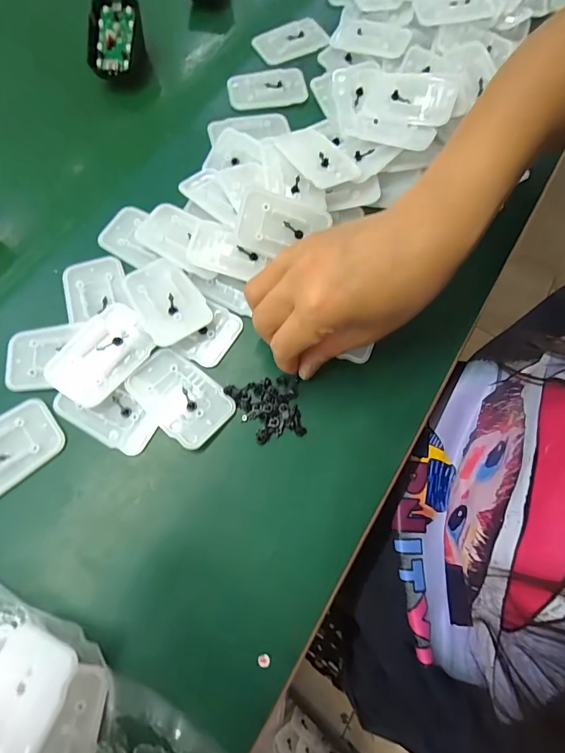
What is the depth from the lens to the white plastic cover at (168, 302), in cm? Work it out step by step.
Edge pixels: (146, 264), (187, 337)
True size parallel to the image plane: about 5.8 cm
Size in the image = sqrt((187 - 146)^2 + (337 - 264)^2) = 84 px
Focal length: about 390 px
Depth = focal length * true size / size in the image = 390 * 5.8 / 84 = 26.9 cm
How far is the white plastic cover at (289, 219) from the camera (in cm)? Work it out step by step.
Edge pixels: (242, 200), (330, 227)
True size parallel to the image plane: about 6.7 cm
Size in the image = sqrt((330 - 242)^2 + (227 - 200)^2) = 92 px
Depth = focal length * true size / size in the image = 390 * 6.7 / 92 = 28.4 cm
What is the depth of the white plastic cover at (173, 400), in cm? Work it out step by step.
Edge pixels: (145, 362), (216, 433)
True size parallel to the image plane: about 6.6 cm
Size in the image = sqrt((216 - 145)^2 + (433 - 362)^2) = 100 px
Depth = focal length * true size / size in the image = 390 * 6.6 / 100 = 25.7 cm
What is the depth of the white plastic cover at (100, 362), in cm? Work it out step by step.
Edge pixels: (137, 313), (59, 392)
True size parallel to the image plane: about 7.4 cm
Size in the image = sqrt((137 - 59)^2 + (392 - 313)^2) = 111 px
Depth = focal length * true size / size in the image = 390 * 7.4 / 111 = 26.0 cm
